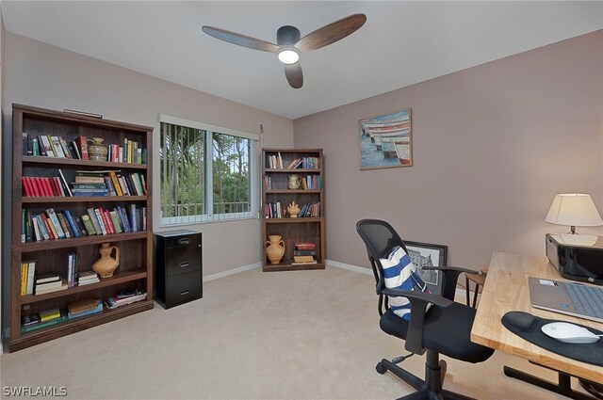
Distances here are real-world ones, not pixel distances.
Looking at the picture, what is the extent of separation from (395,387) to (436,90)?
3.01 m

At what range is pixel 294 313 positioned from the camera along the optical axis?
252cm

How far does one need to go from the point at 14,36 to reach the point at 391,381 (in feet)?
12.7

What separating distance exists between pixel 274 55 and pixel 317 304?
8.36ft

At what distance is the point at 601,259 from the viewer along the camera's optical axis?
123cm

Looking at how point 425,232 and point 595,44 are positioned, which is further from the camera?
point 425,232

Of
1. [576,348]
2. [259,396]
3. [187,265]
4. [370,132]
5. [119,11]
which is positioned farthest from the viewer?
[370,132]

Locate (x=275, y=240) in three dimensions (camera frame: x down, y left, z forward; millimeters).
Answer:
(618, 395, 3975)

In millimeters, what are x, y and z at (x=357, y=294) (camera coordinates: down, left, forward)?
(1084, -645, 2998)

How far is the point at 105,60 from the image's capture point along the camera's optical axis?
2617 millimetres

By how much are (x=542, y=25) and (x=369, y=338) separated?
2892mm

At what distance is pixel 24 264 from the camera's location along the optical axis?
199cm

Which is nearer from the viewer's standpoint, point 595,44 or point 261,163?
point 595,44

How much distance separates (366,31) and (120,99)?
100 inches

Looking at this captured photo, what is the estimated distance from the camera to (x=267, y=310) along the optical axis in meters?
2.60

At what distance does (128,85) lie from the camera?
281 cm

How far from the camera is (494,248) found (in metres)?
2.71

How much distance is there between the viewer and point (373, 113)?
3.63 metres

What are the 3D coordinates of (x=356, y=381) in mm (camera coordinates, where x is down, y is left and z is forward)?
(1127, -342, 1616)

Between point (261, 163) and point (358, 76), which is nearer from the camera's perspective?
point (358, 76)

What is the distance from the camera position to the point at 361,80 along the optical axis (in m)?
3.12

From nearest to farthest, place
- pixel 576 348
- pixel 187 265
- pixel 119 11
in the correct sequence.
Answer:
pixel 576 348, pixel 119 11, pixel 187 265

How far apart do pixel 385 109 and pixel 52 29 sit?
346 cm
